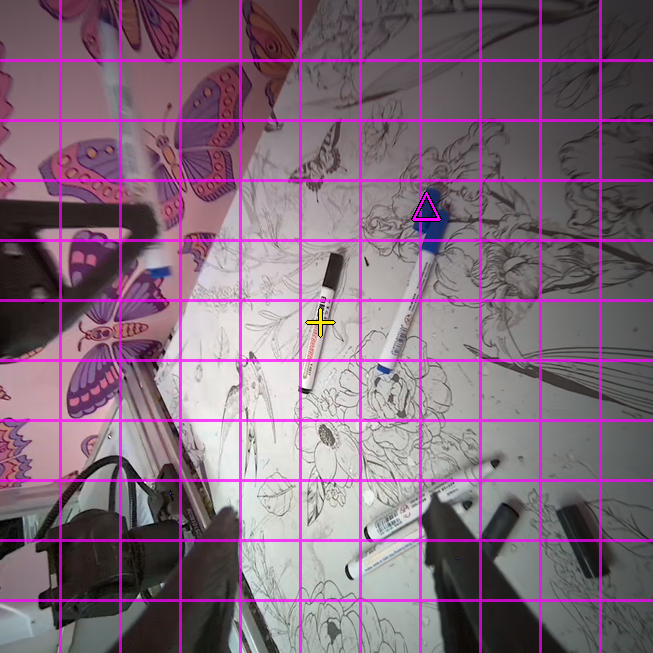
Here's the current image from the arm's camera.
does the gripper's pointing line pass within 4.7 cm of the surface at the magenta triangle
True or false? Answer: False.
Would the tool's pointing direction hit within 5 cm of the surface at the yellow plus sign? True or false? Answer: False.
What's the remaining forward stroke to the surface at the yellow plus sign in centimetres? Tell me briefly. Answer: 26.9 cm forward.
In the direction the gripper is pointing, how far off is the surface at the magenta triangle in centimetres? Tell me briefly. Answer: 25.9 cm in the pointing direction.
